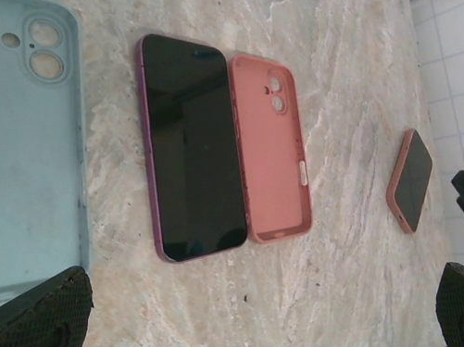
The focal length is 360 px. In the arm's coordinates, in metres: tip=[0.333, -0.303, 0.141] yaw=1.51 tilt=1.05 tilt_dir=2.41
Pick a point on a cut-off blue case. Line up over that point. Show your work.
Cut-off blue case: pixel (19, 167)
Going straight down, the gripper lands at: (73, 273)
Error right in the image ~ -0.031 m
Error up in the image ~ 0.050 m
Image right, in the arm's axes = (cos(yaw), sin(yaw)) = (cos(1.51), sin(1.51)) = (0.061, 0.998)
Image up, in the arm's axes = (-sin(yaw), cos(yaw)) = (-0.998, 0.061)
Move = error right * image right + error up * image up = -0.031 * (0.061, 0.998) + 0.050 * (-0.998, 0.061) = (-0.052, -0.028) m
New position = tip + move = (0.333, -0.303) + (-0.052, -0.028) = (0.281, -0.331) m
Distance to move = sqrt((-0.052)**2 + (-0.028)**2) = 0.059 m
Lined up before moving (within 0.02 m)? 0.059 >= 0.02, so no
